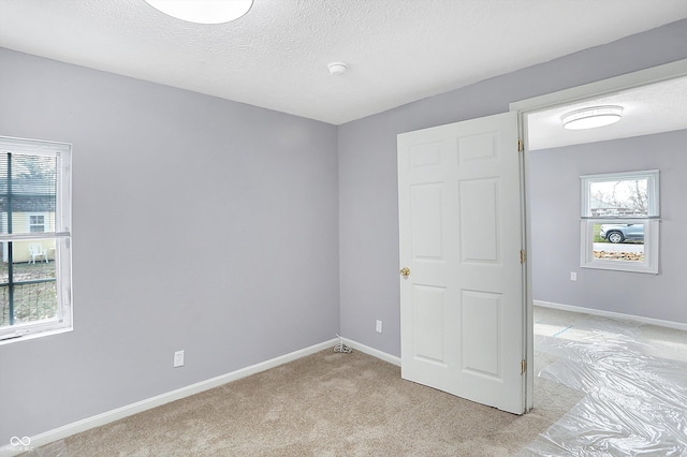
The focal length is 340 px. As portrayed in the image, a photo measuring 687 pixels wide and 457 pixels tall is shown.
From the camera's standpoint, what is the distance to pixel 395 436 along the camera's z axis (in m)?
2.22

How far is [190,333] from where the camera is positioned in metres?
2.81

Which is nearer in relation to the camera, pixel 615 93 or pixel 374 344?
pixel 615 93

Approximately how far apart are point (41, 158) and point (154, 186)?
2.20 feet

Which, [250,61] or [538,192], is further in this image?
[538,192]

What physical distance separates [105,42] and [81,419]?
241cm

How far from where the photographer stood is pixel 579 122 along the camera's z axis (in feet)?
11.8

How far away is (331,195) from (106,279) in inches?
87.6

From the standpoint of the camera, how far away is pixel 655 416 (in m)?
2.37

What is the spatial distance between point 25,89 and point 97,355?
1774 millimetres

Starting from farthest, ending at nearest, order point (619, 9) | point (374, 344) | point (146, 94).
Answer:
point (374, 344), point (146, 94), point (619, 9)

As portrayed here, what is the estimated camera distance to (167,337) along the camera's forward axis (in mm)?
2688

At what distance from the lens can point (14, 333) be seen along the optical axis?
85.5 inches

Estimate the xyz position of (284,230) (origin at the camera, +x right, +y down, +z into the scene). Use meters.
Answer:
(-0.59, 0.02, 3.46)

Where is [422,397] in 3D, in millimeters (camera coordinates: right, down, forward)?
(617, 1323, 2695)

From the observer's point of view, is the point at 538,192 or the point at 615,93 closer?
the point at 615,93

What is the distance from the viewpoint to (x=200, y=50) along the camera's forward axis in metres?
2.15

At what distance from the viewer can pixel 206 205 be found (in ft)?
9.54

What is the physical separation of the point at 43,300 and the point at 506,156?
10.9ft

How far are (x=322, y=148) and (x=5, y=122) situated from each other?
249 centimetres

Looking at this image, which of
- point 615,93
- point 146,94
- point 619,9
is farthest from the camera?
point 146,94

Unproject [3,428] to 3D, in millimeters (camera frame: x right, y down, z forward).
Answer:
(-2019, 1190, 2047)

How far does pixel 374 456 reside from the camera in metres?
2.03
